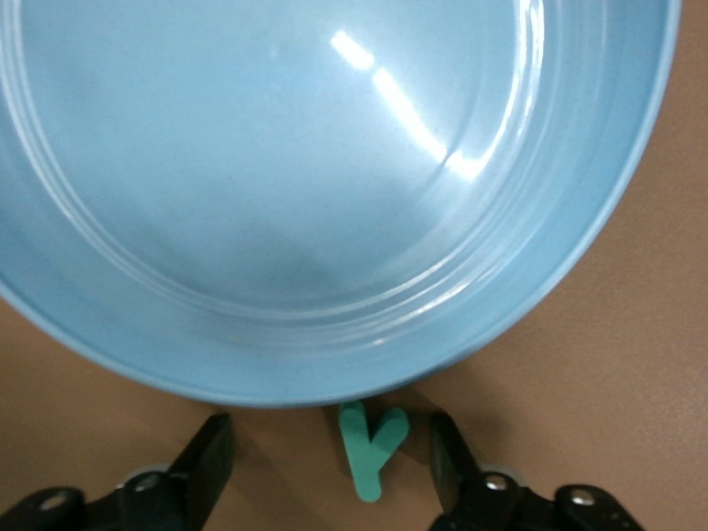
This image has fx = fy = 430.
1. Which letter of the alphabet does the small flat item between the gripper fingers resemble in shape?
The small flat item is shaped like the letter Y.
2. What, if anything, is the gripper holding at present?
Nothing; its fingers are open.
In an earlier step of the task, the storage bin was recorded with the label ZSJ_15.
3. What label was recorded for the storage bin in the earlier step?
ZSJ_15
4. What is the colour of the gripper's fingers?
The gripper's fingers are black.
5. what's the real distance pixel (x=216, y=33) to the blue plate near (x=332, y=198)
A rough figure will do.
6 cm
6. Order pixel (x=549, y=358) and pixel (x=216, y=33) by distance to the camera: which is closest?
Pixel (x=216, y=33) is nearer.
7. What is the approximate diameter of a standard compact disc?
About 12 centimetres
8. Report the depth value at pixel (x=587, y=279). A rough figure will do.
14 cm from the camera.
